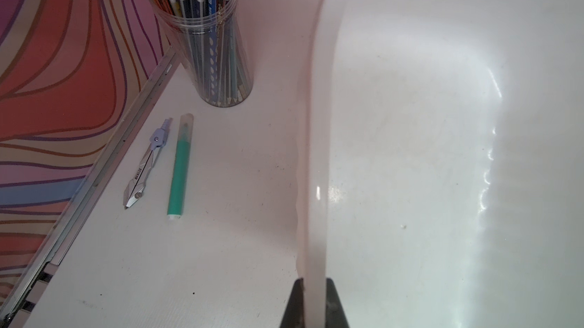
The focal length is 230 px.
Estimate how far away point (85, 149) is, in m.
0.321
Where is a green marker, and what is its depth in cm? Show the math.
Pixel: (177, 195)
Edges: (174, 219), (187, 114)
Size in the image = √((187 − 174)² + (219 − 114)²) = 106 px
True size ≈ 14.1 cm
Distance = focal length × true size / size in the image = 230 × 14.1 / 106 = 30.6 cm
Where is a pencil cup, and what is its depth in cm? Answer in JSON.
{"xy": [205, 38], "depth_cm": 24.0}
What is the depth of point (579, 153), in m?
0.135
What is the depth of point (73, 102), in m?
0.292
